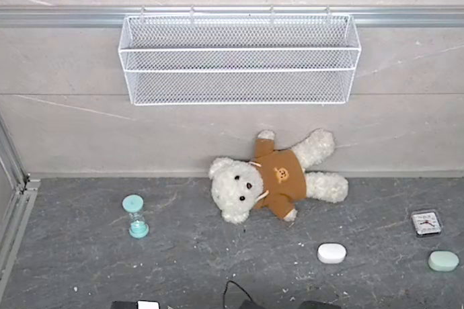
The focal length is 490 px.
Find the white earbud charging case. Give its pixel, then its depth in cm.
(328, 252), 106.4 cm
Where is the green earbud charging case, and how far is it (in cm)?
(440, 260), 105.6 cm
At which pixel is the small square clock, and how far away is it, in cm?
(426, 222), 111.1 cm
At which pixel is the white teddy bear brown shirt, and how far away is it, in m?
(276, 179), 1.126 m
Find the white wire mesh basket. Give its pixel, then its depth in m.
(300, 62), 0.909 m
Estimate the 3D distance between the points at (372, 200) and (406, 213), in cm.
8.4
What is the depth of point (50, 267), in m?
1.06
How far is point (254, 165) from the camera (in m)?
1.12
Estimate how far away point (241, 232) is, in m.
1.12
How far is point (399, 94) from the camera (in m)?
1.09
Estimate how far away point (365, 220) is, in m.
1.15
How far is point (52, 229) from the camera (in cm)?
113.0
